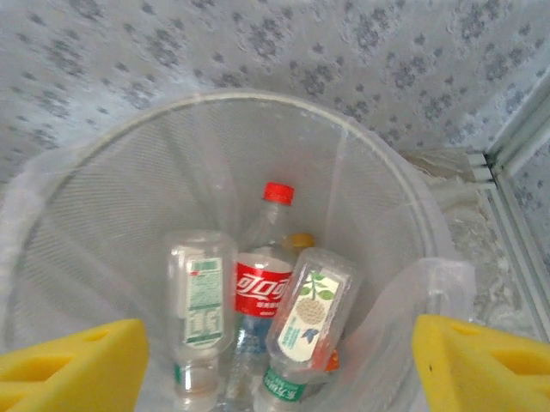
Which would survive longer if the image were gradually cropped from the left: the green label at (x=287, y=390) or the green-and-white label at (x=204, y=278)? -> the green label
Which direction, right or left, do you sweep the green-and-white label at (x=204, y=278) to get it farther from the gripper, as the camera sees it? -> left
